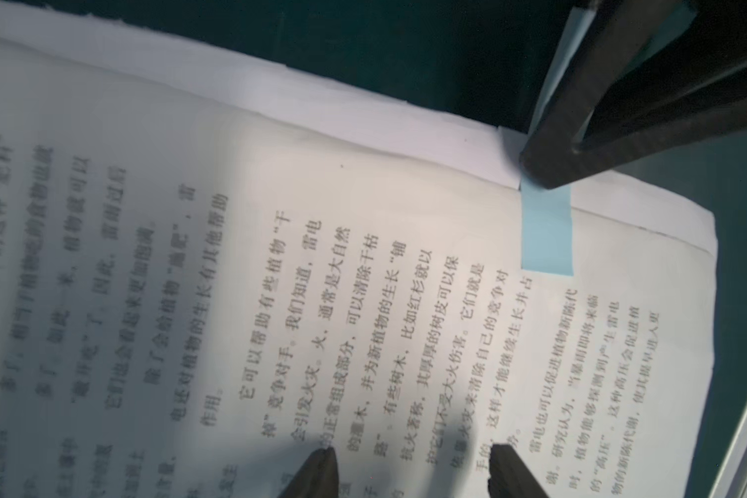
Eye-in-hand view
[INFO] estimated 3D distance, the exposed inner page near [230, 292] to the light blue sticky note near [547, 207] (mm): 101
[INFO] true length of the light blue sticky note near [547, 207] (mm): 26
[INFO] depth of the exposed inner page near [230, 292] (mm): 94
[INFO] depth at the light blue sticky note near [547, 207] (mm): 111
